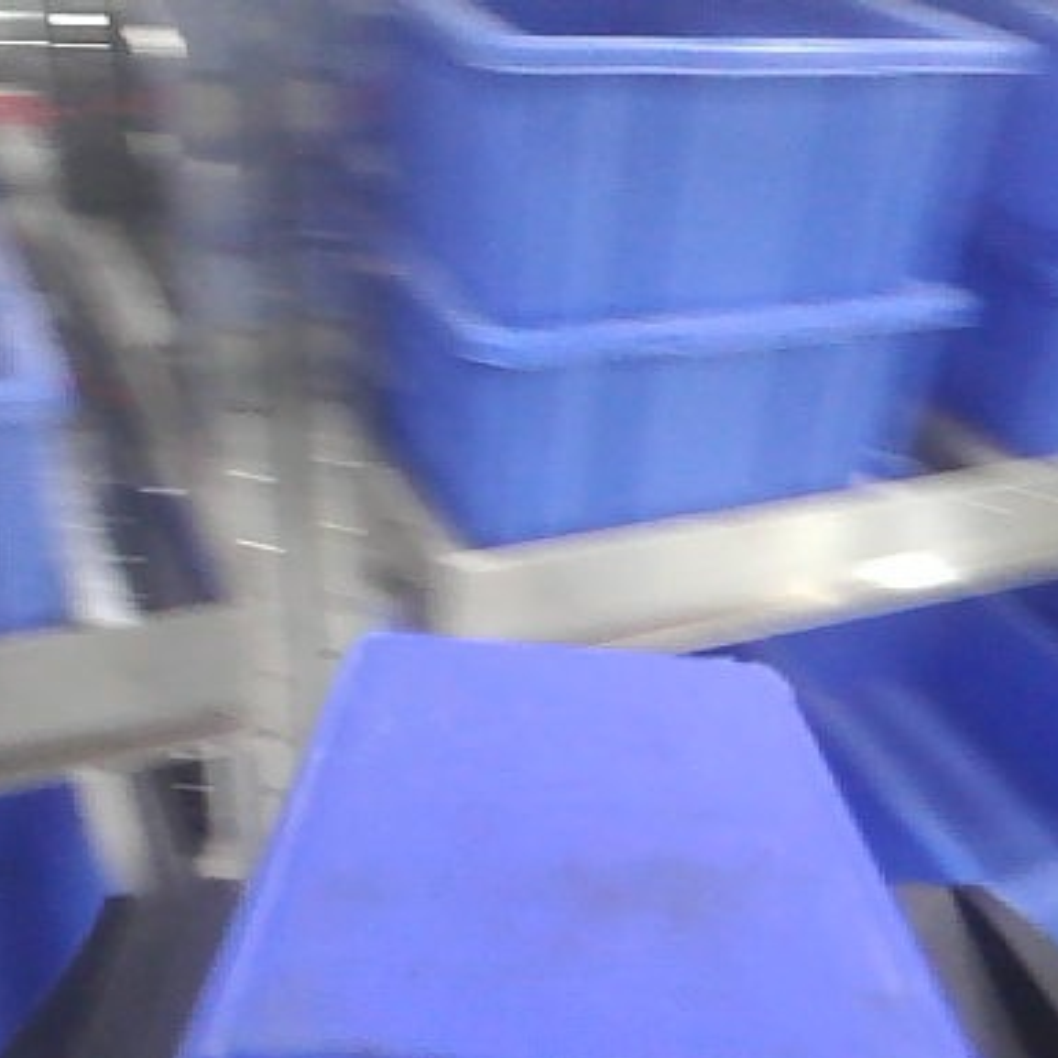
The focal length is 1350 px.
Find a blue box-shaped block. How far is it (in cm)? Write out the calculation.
Position in the image: (572, 990)
Opposite edges: (212, 978), (930, 978)
Size in pixels = 930 - 212 = 718 px
Real size: about 4.2 cm
Depth = focal length * real size / size in pixels = 1350 * 4.2 / 718 = 7.9 cm
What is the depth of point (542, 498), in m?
0.88
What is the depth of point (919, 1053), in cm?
7.4
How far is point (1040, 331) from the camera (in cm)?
100.9
